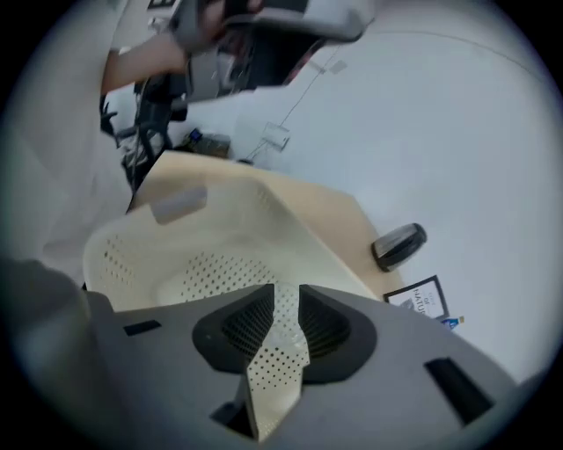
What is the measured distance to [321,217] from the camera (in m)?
0.459

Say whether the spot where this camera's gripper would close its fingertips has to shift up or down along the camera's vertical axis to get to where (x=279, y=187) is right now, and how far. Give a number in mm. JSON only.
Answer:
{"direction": "up", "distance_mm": 174}

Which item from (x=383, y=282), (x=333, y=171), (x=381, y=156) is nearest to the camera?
(x=383, y=282)

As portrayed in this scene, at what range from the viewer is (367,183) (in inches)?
26.05

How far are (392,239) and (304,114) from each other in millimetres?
1038

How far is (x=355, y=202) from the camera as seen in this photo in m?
0.681

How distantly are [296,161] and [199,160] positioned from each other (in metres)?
0.767

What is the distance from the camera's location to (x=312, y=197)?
20.00 inches

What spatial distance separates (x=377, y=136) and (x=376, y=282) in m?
0.775

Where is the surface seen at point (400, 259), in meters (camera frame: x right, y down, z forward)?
(0.437, 0.139, 0.389)

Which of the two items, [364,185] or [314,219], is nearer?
[314,219]

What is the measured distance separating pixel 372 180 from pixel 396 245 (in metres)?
0.407

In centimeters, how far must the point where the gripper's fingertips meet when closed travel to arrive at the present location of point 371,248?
55.1

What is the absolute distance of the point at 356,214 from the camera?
60.4cm

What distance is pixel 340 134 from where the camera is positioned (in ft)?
2.407

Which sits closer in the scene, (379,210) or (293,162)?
(379,210)

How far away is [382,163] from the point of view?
0.599m

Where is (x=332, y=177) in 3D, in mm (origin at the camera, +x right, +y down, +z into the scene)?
(325, -297, 829)

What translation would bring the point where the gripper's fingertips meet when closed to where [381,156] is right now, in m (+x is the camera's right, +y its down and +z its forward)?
(0.555, -0.420, 0.491)

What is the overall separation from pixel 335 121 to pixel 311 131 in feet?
0.609

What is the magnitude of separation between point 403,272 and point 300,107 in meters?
1.308

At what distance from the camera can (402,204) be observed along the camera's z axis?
528 millimetres

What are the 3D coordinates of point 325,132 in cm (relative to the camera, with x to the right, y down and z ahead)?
(29.0, -62.9, 79.7)

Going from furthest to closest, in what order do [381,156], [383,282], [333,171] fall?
[333,171] → [381,156] → [383,282]

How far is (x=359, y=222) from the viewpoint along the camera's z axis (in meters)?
0.568
